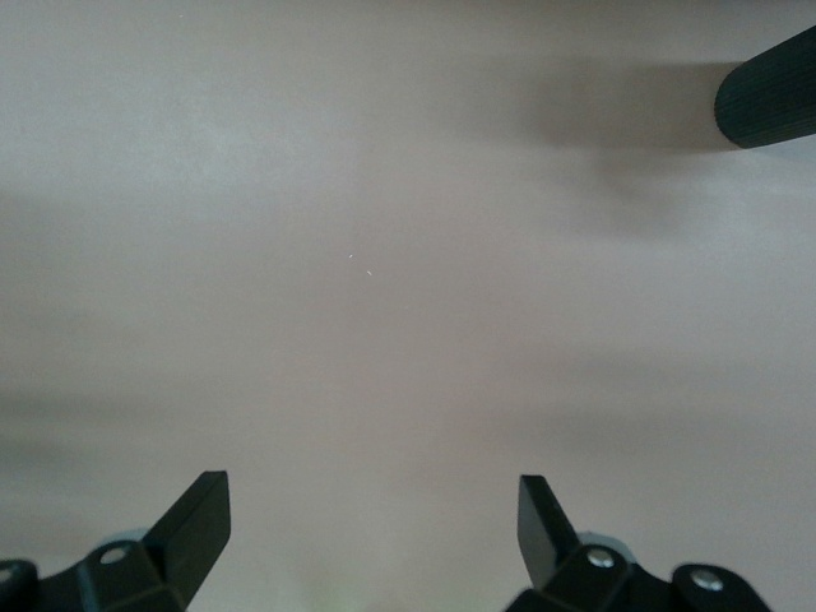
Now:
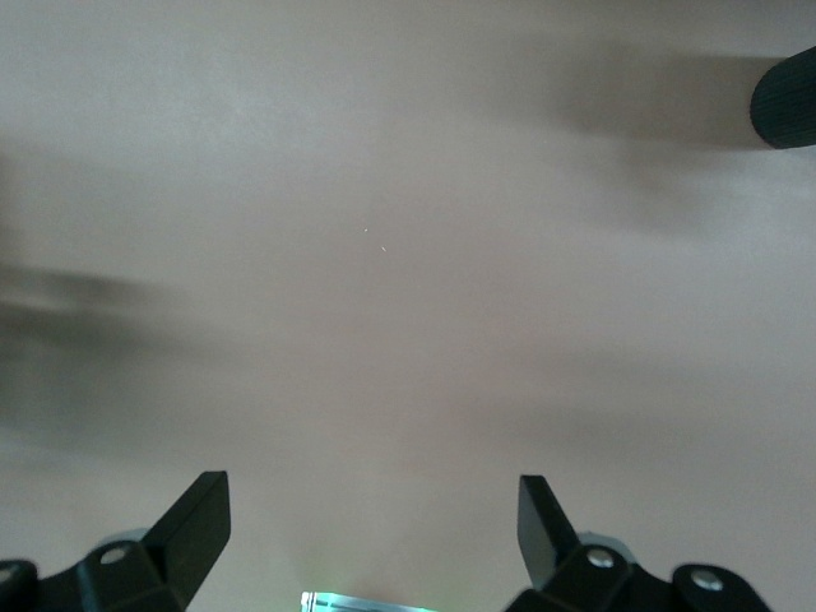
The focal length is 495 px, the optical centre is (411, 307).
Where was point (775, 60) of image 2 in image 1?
[734, 64]
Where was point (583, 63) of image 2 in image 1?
[549, 79]
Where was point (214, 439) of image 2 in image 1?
hidden
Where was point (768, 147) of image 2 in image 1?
[735, 147]
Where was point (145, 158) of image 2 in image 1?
[131, 201]
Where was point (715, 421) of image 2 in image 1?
[712, 419]
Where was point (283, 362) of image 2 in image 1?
[278, 391]
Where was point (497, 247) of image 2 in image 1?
[481, 263]
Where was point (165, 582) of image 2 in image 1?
on the gripper
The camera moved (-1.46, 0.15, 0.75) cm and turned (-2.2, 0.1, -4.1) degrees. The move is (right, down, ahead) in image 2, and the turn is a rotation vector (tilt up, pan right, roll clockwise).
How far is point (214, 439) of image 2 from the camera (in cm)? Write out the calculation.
Match in image 1: hidden, so can't triangulate
Estimated depth ≈ 65.1 cm
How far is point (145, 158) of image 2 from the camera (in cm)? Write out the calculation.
Match in image 1: (131, 201)
Lens distortion: small
Without the rotation = (131, 201) rotated by (2.2, -0.1, 4.1) degrees = (136, 161)
Disparity in x = 136 − 145 = -9 px, too small to triangulate
Estimated depth ≈ 57.9 cm
